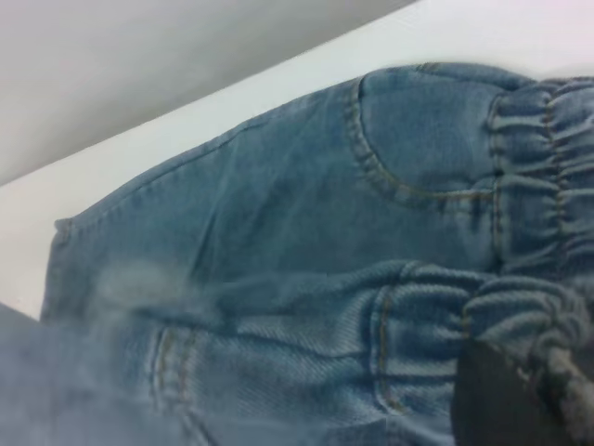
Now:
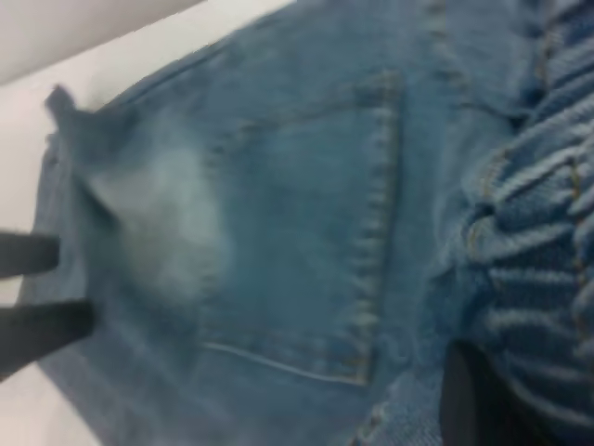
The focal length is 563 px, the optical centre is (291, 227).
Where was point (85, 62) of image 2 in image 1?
[77, 163]
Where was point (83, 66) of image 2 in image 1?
[75, 166]
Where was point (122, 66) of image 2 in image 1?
[110, 164]
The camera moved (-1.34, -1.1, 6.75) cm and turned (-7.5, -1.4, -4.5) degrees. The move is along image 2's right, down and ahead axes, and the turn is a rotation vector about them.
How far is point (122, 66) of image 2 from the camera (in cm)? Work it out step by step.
Match in image 1: (110, 164)
Lens distortion: small
With the camera's turn undone = (110, 164) rotated by (7.5, 1.4, 4.5) degrees = (129, 75)
Parallax in y = 75 - 66 = 9 px, too small to triangulate
Depth by eye ≈ 48.9 cm
